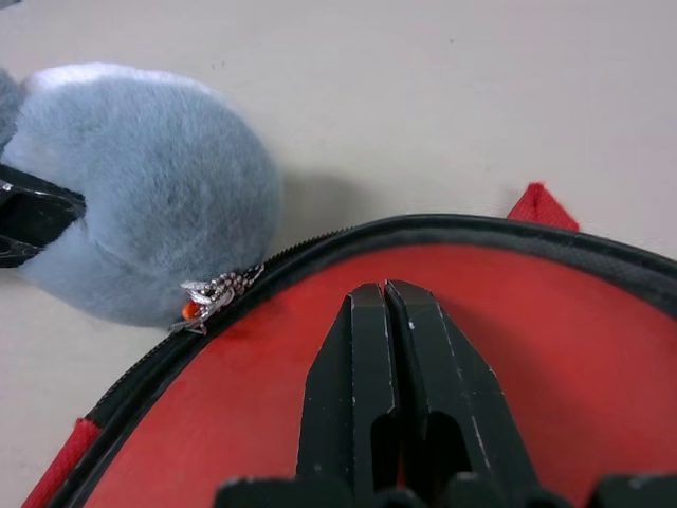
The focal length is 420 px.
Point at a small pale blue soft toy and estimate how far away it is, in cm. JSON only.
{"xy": [177, 180], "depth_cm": 10.3}
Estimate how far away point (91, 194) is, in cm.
9.9
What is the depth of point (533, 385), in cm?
9.0
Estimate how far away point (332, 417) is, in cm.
6.2
